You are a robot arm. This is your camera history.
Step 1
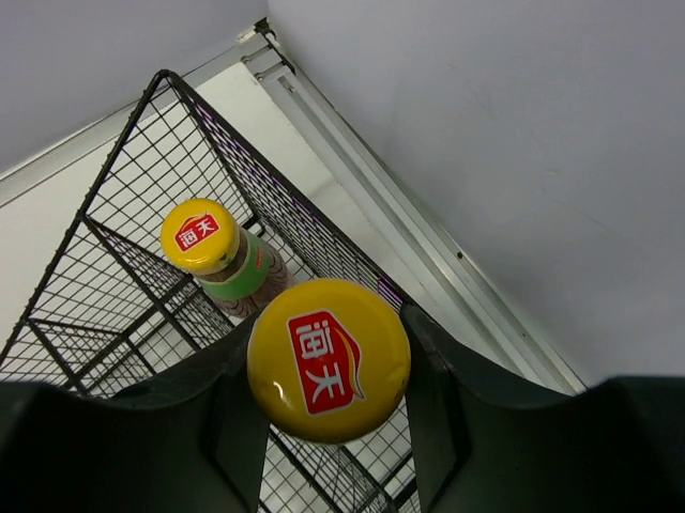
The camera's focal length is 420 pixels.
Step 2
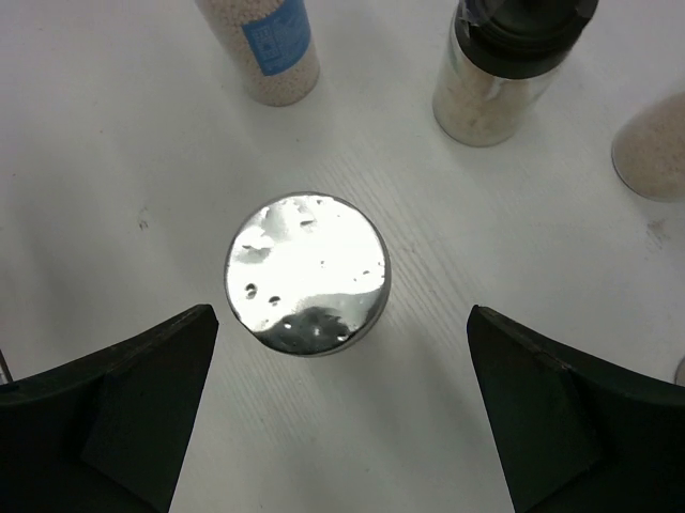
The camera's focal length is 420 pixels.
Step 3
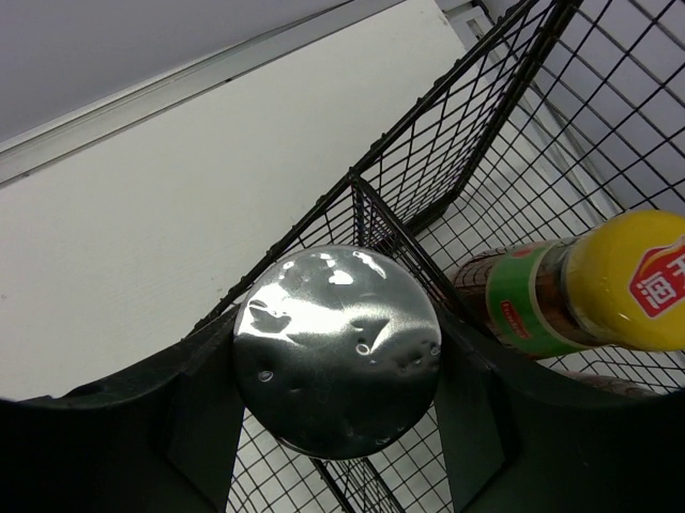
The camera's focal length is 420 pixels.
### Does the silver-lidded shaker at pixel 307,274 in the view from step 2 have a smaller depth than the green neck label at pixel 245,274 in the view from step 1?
Yes

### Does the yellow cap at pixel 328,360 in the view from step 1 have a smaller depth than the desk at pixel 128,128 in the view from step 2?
Yes

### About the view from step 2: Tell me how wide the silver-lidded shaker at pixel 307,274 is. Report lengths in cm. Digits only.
5.7

